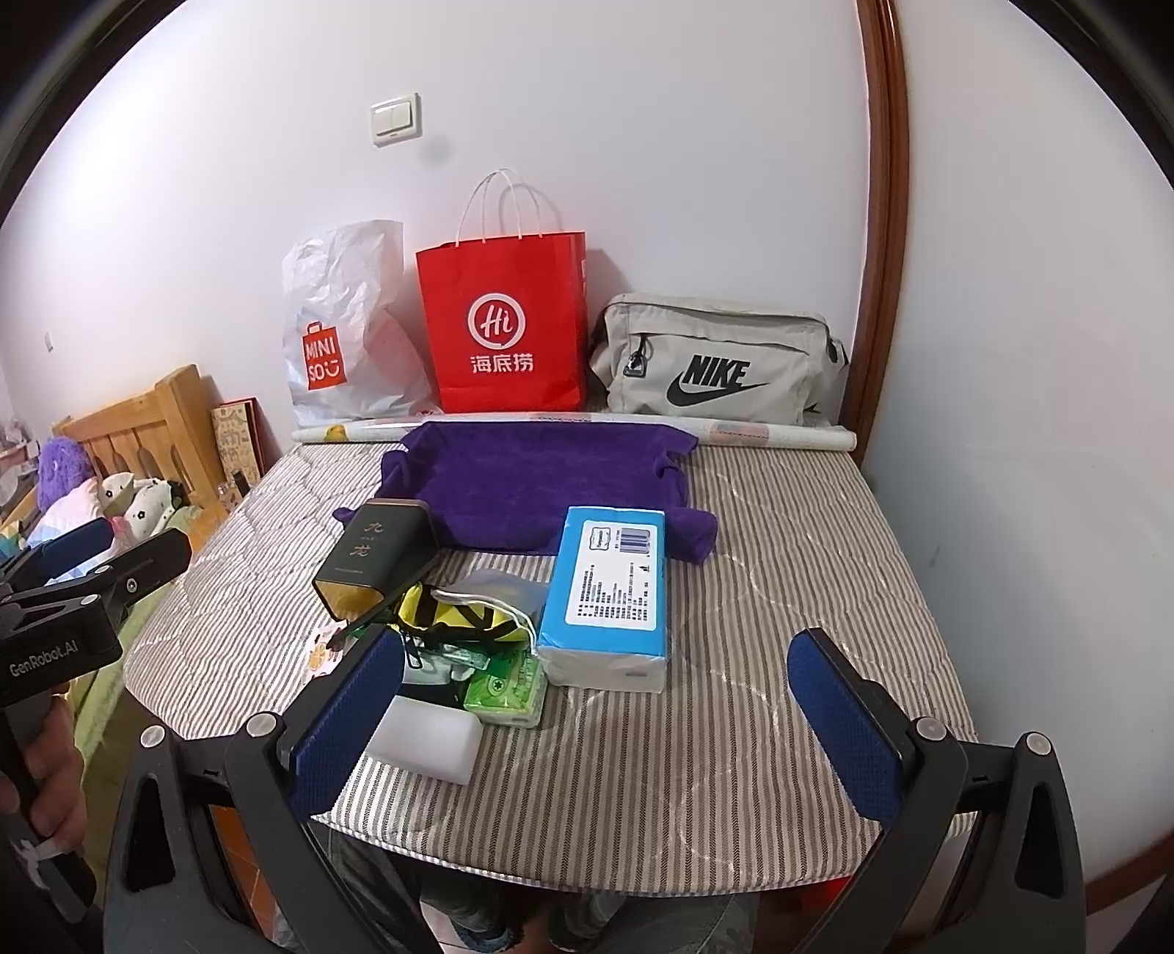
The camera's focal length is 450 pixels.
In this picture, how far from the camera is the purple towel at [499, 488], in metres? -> 0.537 m
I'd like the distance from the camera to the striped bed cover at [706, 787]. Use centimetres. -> 26.3 cm
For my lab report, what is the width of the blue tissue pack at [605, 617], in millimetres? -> 89 mm
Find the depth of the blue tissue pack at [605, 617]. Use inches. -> 12.4 in
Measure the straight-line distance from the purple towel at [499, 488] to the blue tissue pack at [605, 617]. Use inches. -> 10.7 in
